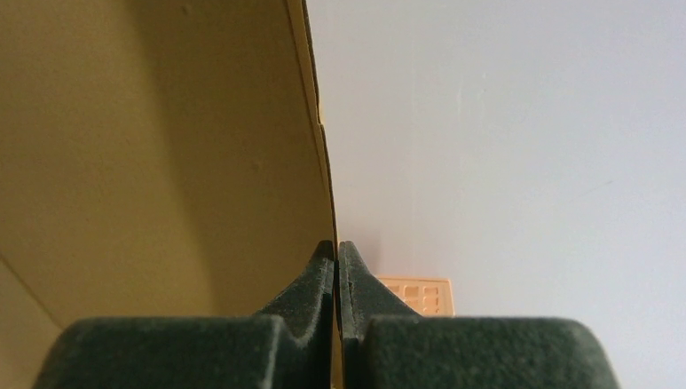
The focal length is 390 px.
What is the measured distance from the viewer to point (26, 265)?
0.211 metres

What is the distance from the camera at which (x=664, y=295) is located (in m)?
0.466

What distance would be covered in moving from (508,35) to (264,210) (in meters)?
0.327

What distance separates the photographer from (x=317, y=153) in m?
0.170

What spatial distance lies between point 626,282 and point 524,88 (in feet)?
0.913

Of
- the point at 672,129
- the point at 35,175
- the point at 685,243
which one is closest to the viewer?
the point at 35,175

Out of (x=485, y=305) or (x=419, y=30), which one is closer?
(x=419, y=30)

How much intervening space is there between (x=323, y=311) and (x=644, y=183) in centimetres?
47.2

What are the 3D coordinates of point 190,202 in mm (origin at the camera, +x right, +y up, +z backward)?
(-74, -4, -185)

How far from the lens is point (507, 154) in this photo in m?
0.425

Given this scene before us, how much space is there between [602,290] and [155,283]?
0.507 metres

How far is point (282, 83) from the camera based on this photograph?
159 millimetres

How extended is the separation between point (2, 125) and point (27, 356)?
13.5 cm

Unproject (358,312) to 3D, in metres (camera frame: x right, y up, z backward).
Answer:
(0.003, -0.024, -0.079)

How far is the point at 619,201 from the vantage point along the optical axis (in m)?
0.427

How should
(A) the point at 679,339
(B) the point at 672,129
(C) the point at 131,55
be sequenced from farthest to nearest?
(A) the point at 679,339 > (B) the point at 672,129 > (C) the point at 131,55

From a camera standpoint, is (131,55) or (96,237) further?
(96,237)

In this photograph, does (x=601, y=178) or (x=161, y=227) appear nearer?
(x=161, y=227)

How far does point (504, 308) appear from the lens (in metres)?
0.501

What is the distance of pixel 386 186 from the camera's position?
0.463 m

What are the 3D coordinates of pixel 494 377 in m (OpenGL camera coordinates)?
(0.012, -0.015, -0.030)

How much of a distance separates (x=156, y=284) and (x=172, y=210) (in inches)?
1.97

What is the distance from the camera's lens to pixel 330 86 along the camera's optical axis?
0.432 meters
